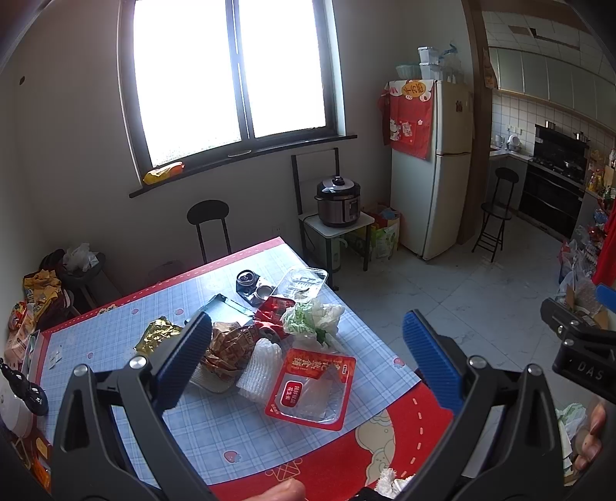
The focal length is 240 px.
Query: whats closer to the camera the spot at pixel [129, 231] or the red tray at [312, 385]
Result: The red tray at [312, 385].
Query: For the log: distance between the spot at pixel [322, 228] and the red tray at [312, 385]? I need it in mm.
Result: 1180 mm.
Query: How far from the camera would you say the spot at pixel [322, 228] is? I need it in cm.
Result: 147.6 cm.
